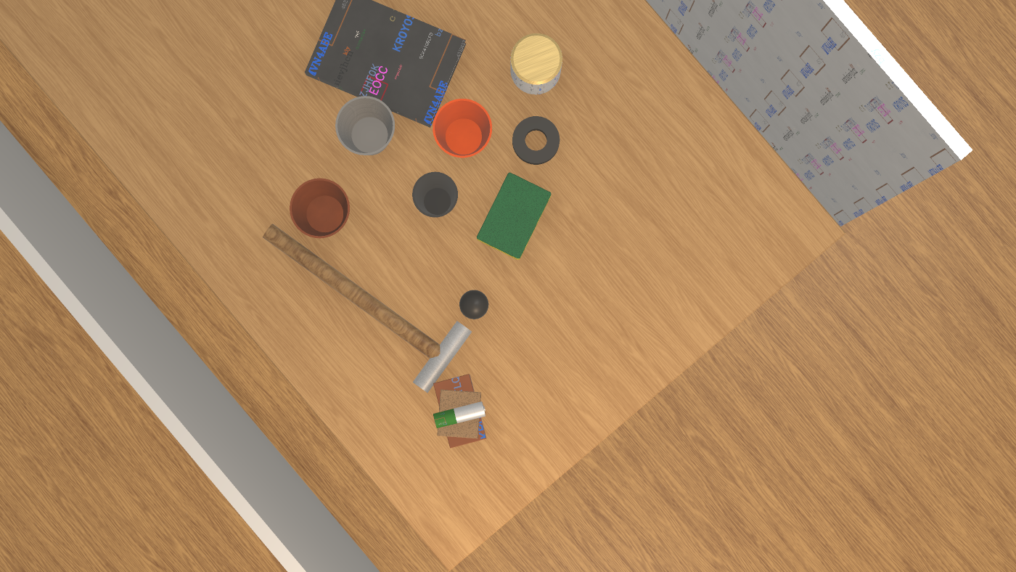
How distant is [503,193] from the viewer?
3.328 metres

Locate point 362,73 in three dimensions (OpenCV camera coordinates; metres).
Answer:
(-0.212, -0.309, 3.335)

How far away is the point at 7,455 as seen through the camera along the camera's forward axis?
4128 mm

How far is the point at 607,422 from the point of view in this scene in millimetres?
3339

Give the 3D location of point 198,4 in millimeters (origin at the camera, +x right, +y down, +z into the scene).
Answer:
(-456, -415, 3372)

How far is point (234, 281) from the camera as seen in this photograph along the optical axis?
131.89 inches

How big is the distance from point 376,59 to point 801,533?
51.97 inches

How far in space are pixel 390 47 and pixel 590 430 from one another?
630 mm

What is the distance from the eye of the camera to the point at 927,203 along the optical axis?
415.7cm

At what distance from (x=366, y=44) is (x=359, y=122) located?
114mm

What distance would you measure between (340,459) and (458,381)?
92.8 centimetres

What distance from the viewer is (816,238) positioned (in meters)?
3.355

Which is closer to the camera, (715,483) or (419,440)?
(419,440)

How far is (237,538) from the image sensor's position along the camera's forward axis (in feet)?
13.520

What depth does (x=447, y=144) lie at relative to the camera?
3357mm

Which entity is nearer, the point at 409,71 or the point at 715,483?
the point at 409,71
